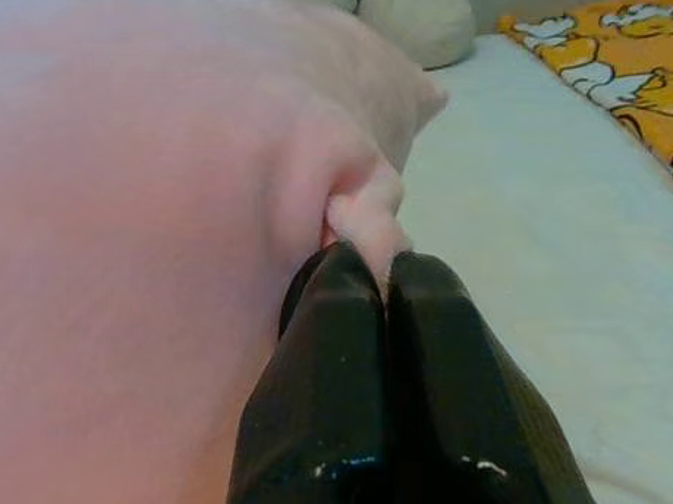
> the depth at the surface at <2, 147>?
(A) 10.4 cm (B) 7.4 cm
(A)
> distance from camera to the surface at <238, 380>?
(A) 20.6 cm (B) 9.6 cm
(B)
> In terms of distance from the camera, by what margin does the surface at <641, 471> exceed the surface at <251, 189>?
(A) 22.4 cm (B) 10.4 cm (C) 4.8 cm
(A)
